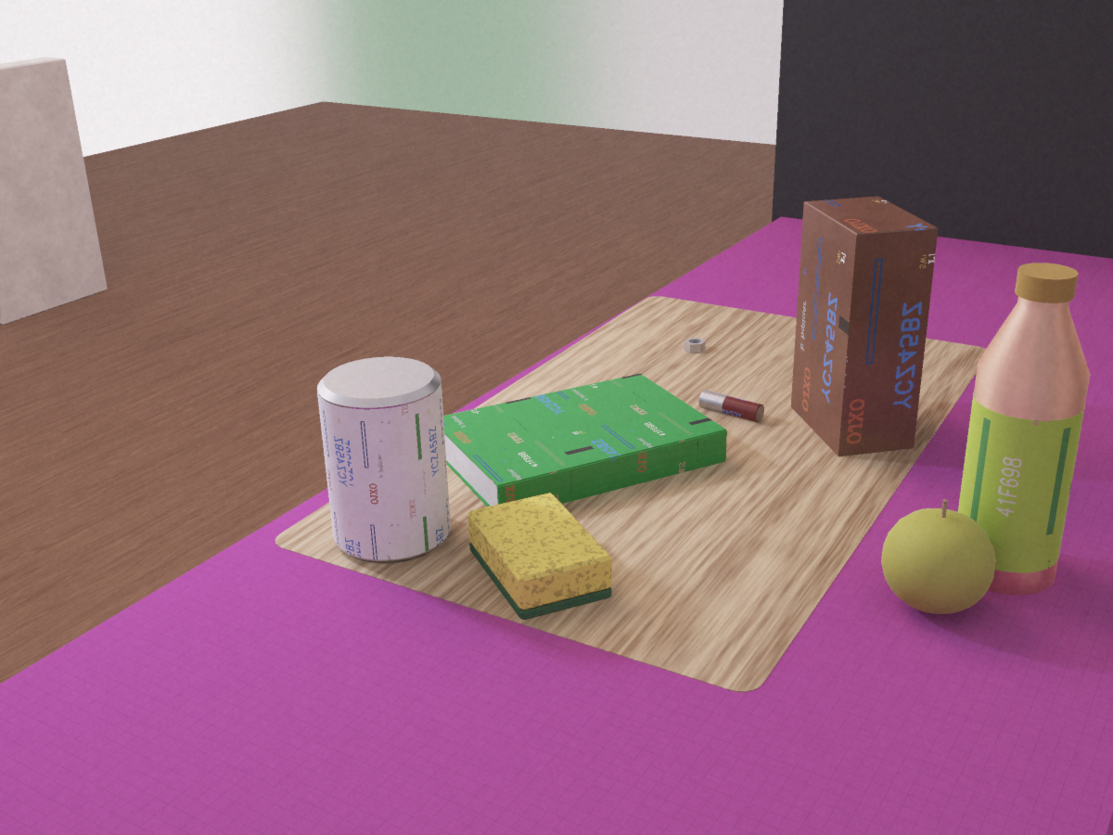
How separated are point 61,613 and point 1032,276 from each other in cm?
185.7

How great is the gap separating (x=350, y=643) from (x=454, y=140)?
528.8cm

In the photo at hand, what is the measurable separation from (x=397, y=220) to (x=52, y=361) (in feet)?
5.11

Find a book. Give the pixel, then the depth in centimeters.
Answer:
(580, 442), 83.3 centimeters

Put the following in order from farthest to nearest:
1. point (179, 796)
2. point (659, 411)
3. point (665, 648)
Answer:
1. point (659, 411)
2. point (665, 648)
3. point (179, 796)

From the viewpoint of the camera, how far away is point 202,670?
0.64 m

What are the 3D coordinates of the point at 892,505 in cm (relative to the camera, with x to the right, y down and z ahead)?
(22.1, 5.8, 79.4)

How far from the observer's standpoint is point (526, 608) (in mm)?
675

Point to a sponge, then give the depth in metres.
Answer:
[539,556], 0.688 metres

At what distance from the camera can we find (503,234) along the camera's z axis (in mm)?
4214

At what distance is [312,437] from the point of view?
2.71 meters

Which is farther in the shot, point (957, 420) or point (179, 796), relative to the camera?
point (957, 420)

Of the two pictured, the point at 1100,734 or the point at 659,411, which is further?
the point at 659,411

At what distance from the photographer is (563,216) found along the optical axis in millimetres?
4415

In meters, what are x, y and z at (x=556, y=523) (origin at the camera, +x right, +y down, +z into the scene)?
(0.000, 0.064, 0.722)

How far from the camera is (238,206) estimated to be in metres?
4.66

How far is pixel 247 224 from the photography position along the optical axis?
4.41m

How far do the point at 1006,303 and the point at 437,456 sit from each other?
67.2 cm

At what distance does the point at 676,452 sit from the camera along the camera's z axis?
2.732 feet
